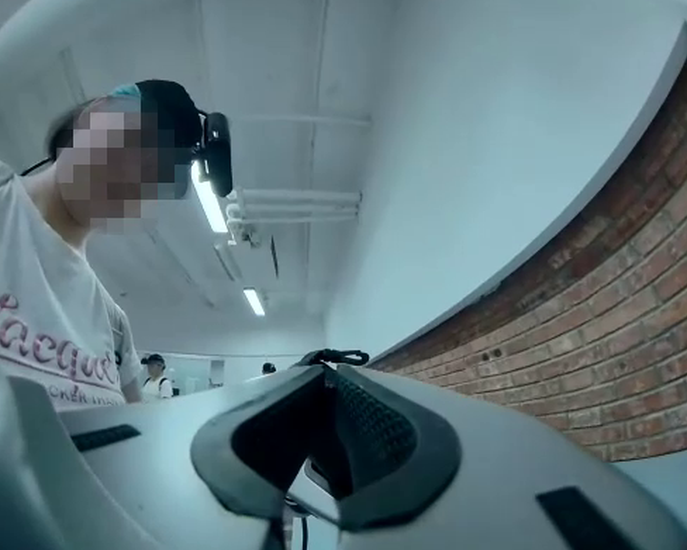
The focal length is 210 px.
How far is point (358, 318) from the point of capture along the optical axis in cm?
230.0

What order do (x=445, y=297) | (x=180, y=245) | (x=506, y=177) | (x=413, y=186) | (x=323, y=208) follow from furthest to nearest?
(x=180, y=245)
(x=323, y=208)
(x=413, y=186)
(x=445, y=297)
(x=506, y=177)

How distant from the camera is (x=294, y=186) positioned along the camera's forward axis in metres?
2.325

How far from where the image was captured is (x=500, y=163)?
1.849 ft

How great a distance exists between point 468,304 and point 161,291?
542.5 cm

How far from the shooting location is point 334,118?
1.695 metres

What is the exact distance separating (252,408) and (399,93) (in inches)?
69.54

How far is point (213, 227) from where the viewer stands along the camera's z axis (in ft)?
7.098

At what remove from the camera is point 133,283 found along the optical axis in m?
3.407

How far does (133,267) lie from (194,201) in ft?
8.098

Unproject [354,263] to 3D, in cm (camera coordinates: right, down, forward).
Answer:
(12.4, -13.2, 249.1)

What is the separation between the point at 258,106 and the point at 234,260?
2.264m

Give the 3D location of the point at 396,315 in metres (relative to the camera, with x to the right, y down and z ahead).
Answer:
(0.354, 0.274, 1.404)

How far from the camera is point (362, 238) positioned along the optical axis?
84.97 inches

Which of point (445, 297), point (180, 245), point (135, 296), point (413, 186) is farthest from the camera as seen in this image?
point (135, 296)

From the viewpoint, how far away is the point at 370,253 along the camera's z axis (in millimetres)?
1934

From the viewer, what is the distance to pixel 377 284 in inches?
69.35

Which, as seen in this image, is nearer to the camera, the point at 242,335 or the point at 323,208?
the point at 323,208

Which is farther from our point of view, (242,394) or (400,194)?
(400,194)

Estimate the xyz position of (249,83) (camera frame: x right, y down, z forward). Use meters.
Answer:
(-0.779, -1.629, 1.323)

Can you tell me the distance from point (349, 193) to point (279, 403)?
2371 millimetres

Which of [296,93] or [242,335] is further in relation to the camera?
[242,335]

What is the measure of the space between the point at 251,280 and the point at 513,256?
3794 millimetres
